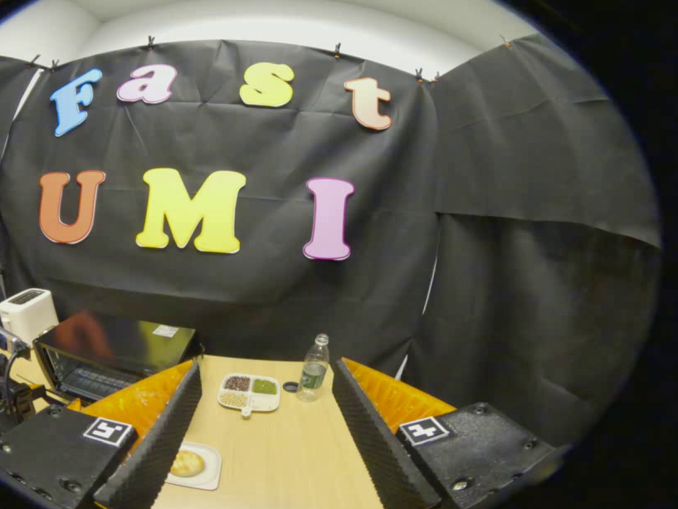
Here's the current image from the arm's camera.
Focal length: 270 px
> Taking the point at (143, 256) as the closer one, how much farther is the point at (361, 321), in m? Number only.
0.29
> I'm trying to tell which is farther from the camera, the point at (127, 242) or the point at (239, 97).
point at (239, 97)
> Is the point at (370, 276) in excess of 0.7 meters from the lens? (Y/N)
Y.
> What's the z-distance of the point at (315, 335) from the camera, in m? Number only.
0.93
> Depth of the point at (154, 71) from the viewer, in m? Number only.
0.60
> How far is the point at (143, 256) from the point at (315, 335), in m? Number only.
0.68
